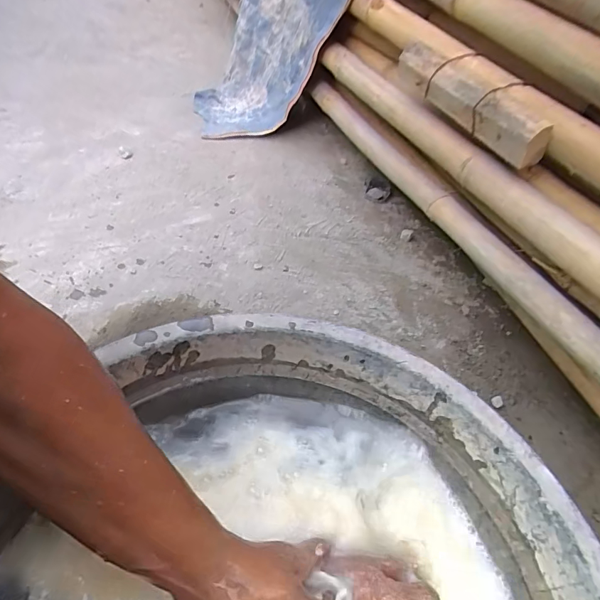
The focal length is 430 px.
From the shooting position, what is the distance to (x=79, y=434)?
27.3 cm

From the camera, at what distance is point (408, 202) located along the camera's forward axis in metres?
1.029

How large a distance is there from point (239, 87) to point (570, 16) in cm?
99.4

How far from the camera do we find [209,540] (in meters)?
0.313

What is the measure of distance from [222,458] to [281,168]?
0.804 m

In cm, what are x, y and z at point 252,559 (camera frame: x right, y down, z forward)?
(-3.6, 19.3, 32.3)

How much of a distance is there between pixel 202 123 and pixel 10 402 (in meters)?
1.170

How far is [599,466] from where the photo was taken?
0.668 meters

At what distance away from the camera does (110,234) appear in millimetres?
883

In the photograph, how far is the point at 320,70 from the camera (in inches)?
39.99

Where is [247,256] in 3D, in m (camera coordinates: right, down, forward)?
(-0.103, -0.086, 0.853)

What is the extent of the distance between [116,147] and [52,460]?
100.3cm

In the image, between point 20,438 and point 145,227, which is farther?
point 145,227

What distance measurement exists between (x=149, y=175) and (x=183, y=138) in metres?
0.208

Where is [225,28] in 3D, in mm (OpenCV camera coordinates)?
(-350, -1271, 2031)

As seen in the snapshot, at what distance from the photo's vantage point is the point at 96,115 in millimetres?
1226

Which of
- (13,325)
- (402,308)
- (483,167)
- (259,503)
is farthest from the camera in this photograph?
(402,308)

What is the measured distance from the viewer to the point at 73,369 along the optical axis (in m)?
0.277

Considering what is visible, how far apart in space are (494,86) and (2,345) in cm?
62.7

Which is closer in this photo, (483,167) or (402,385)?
(402,385)

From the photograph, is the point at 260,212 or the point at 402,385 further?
the point at 260,212

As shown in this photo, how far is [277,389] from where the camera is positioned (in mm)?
501

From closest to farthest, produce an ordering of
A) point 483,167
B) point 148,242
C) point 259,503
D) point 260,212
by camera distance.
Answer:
1. point 259,503
2. point 483,167
3. point 148,242
4. point 260,212
